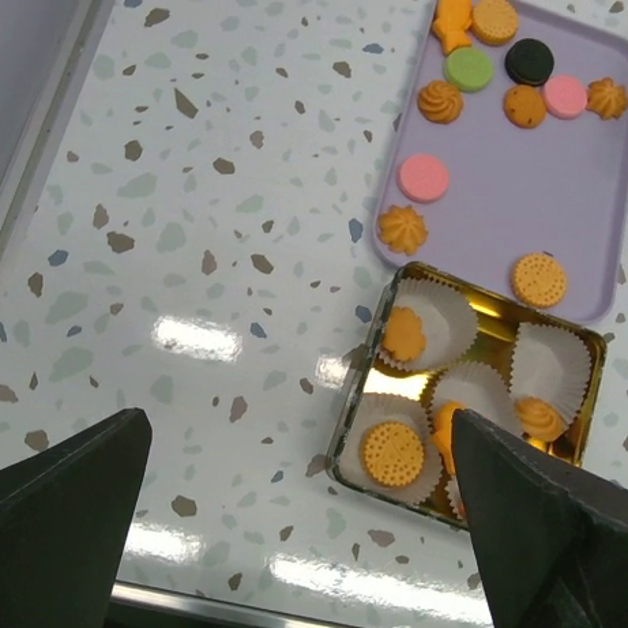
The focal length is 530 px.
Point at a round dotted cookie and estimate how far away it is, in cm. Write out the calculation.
Pixel: (393, 452)
Edges: (393, 421), (393, 485)
Size in the image = 485 - 421 = 64 px
True size ≈ 4.7 cm
Distance from the camera = focal length · true size / size in the image = 530 · 4.7 / 64 = 38.9 cm
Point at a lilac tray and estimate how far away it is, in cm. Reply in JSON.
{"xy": [544, 190], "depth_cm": 48.0}
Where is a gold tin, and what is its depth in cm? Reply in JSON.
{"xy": [501, 316], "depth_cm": 41.7}
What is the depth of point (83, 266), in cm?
41.3
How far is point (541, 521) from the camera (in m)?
0.088
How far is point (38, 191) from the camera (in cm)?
42.6
